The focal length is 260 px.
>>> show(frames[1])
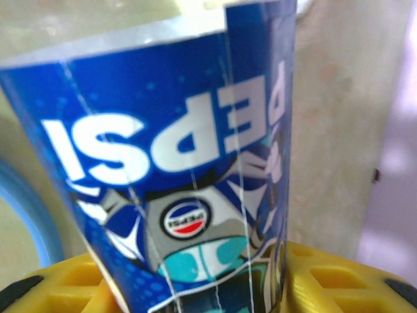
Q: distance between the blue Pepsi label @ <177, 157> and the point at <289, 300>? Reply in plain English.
About 4.9 cm, straight-line.
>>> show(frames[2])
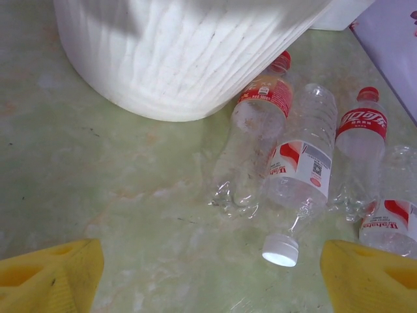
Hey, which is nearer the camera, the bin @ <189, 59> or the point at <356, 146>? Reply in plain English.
The bin @ <189, 59> is closer.
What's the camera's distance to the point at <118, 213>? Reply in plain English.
It's roughly 22.4 cm from the lens.
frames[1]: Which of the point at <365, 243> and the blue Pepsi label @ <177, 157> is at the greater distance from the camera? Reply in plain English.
The point at <365, 243> sits farther back.
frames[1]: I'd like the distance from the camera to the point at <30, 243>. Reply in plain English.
Approximately 9.9 cm.
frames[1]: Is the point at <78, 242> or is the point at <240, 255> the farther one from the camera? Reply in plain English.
The farther one is the point at <78, 242>.
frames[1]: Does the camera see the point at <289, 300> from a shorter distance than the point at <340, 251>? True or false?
True.
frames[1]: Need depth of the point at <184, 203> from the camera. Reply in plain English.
4.9 cm from the camera.
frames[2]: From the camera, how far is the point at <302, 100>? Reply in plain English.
Close to 32.4 cm.
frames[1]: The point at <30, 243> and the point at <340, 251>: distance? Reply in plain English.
approx 37.5 cm
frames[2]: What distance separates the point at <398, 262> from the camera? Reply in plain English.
7.1 cm or so.
